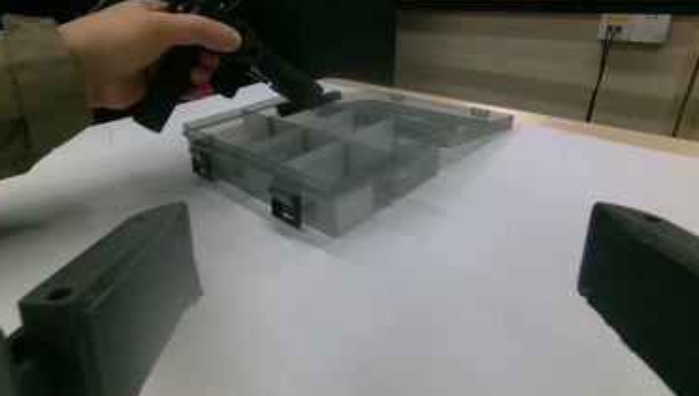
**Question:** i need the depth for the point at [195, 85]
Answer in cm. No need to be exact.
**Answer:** 33

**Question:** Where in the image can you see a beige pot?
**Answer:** Beige pot not visible.

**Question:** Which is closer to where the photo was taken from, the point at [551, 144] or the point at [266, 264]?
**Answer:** point at [266, 264]

